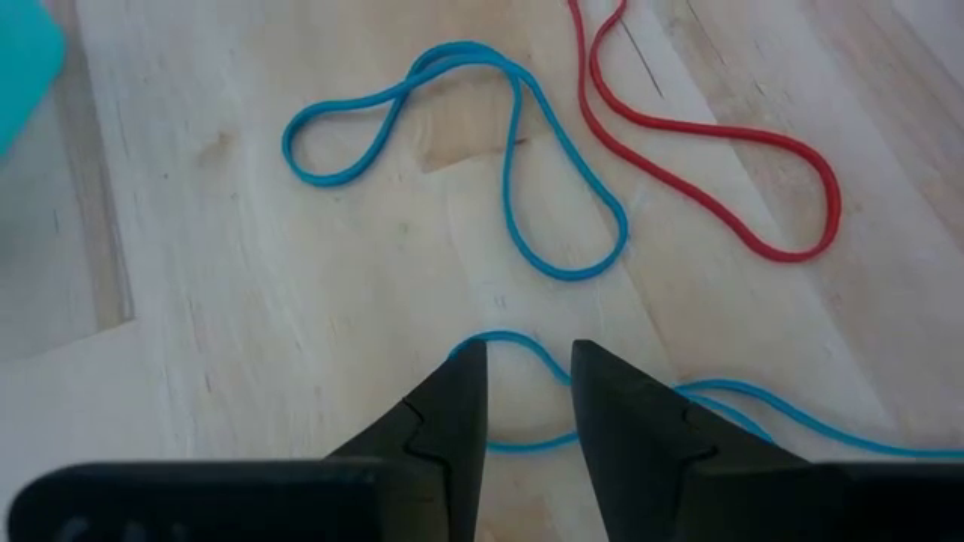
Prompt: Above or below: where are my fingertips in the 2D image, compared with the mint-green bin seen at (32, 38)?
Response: The fingertips appear below the mint-green bin seen at (32, 38) in the 2D image.

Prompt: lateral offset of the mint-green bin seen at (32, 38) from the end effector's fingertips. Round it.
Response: For the mint-green bin: 14 centimeters left.

